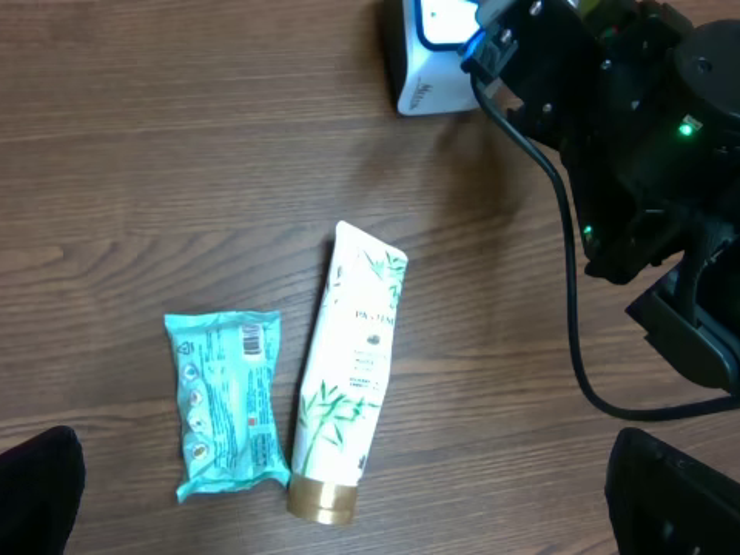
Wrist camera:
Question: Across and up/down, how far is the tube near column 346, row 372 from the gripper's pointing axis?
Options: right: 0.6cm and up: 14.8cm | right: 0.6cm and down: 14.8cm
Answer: right: 0.6cm and down: 14.8cm

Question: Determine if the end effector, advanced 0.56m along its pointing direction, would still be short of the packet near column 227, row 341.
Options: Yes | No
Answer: No

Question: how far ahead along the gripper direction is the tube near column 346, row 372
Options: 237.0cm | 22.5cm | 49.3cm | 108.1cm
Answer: 22.5cm

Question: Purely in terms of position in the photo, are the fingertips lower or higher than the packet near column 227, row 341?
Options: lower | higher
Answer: lower

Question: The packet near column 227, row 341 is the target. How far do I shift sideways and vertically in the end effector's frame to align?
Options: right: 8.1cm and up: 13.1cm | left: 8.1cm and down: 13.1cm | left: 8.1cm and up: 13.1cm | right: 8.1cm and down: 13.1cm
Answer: left: 8.1cm and down: 13.1cm

